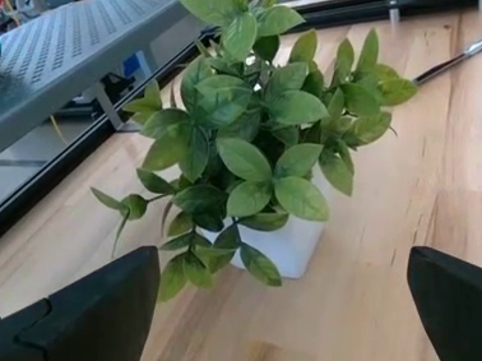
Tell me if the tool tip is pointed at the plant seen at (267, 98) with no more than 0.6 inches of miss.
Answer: No.
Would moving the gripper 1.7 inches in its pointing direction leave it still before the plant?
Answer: Yes.
